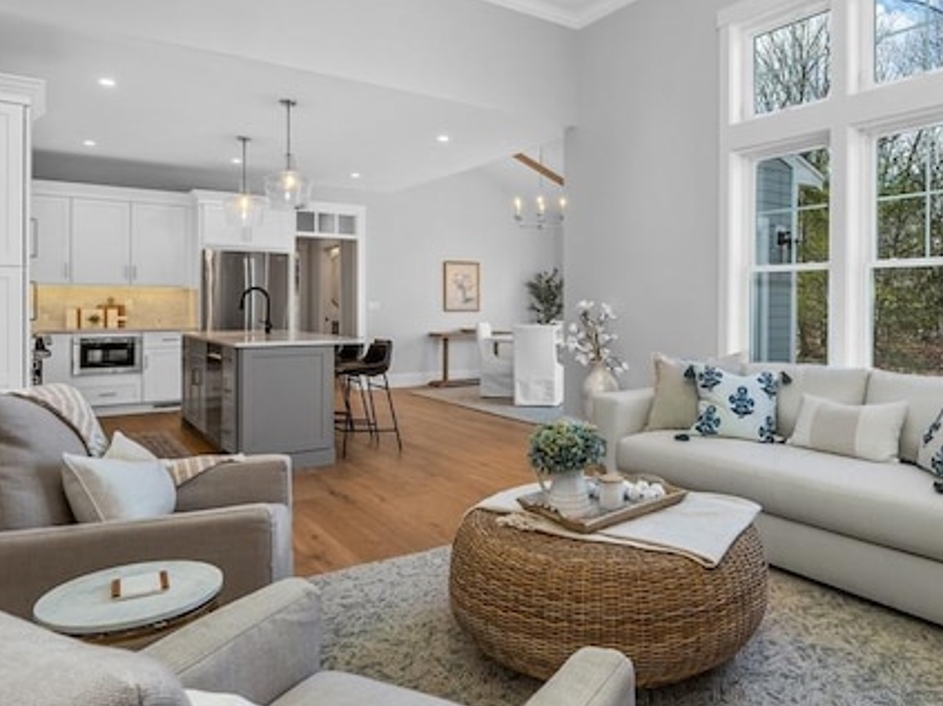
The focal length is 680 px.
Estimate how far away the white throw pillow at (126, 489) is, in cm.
196.5
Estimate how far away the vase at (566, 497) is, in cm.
235.3
